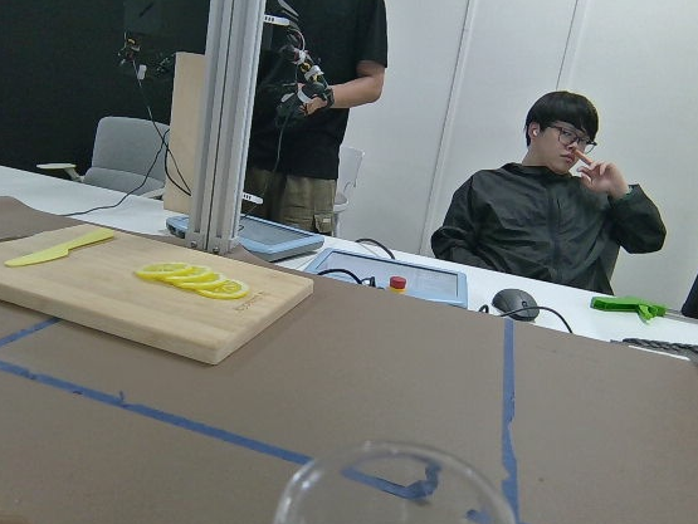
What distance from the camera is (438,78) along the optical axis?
8.281ft

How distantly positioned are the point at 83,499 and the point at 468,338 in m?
0.430

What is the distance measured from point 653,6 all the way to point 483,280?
1.693 meters

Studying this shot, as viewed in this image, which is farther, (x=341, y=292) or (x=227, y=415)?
(x=341, y=292)

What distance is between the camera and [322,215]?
1.872 meters

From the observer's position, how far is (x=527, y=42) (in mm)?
2411

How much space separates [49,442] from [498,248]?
5.067 ft

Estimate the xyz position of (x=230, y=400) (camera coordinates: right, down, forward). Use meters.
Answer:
(-0.088, 0.103, 0.432)

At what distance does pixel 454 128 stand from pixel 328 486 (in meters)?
2.432

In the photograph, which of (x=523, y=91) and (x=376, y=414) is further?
(x=523, y=91)

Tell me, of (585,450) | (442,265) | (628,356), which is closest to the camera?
(585,450)

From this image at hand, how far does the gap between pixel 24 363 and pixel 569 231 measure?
159.2 cm

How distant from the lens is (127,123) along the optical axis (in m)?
2.596

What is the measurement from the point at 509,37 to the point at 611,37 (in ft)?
1.300

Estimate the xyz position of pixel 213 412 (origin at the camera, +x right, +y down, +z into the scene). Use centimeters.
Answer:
(-9.6, 10.7, 41.3)

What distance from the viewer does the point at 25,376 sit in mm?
417

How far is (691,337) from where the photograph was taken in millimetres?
1143

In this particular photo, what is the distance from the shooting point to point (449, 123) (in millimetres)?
2549

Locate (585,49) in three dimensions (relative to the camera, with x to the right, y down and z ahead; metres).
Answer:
(0.965, -0.868, 2.372)

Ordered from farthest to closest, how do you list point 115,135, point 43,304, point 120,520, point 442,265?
point 115,135
point 442,265
point 43,304
point 120,520

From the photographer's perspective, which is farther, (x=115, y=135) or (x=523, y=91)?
(x=115, y=135)

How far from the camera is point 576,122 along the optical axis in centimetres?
178.7

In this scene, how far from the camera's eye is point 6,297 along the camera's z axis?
52.7 cm
